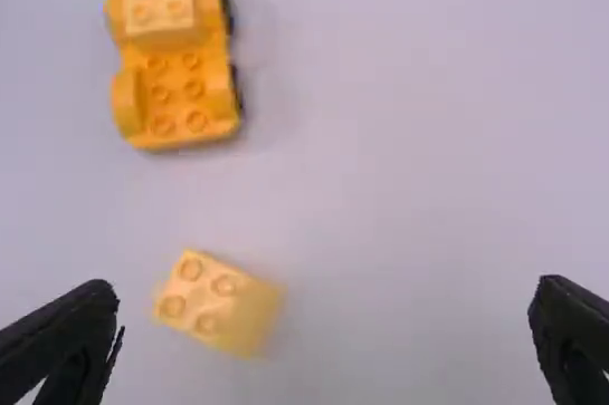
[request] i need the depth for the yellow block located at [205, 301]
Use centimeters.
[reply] Around 17.5 cm.
